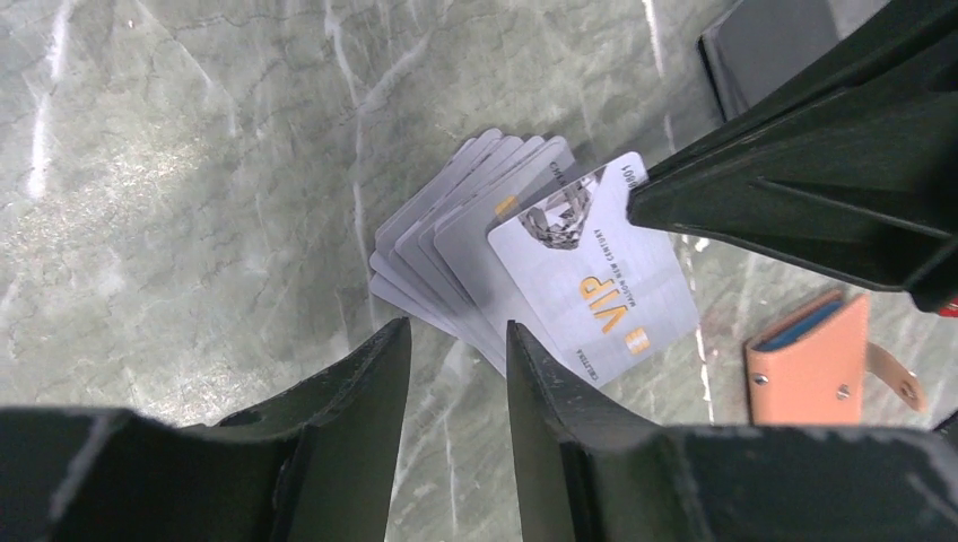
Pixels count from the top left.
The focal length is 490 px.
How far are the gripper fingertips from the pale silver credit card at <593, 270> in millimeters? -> roughly 55 millimetres
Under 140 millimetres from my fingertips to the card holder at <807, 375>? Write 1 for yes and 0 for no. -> 0
